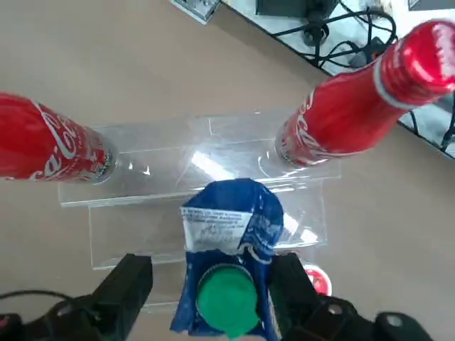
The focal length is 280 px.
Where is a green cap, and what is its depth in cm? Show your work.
Position in the image: (226, 301)
Endpoints: (198, 311), (256, 293)
Apparent span = sqrt((256 - 198)^2 + (311 - 293)^2) = 61 px
Physical span: about 3.0 cm
Depth = focal length * physical span / apparent span = 280 * 3.0 / 61 = 13.8 cm
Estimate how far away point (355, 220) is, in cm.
43.0
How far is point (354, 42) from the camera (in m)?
0.445
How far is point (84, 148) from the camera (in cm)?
20.4
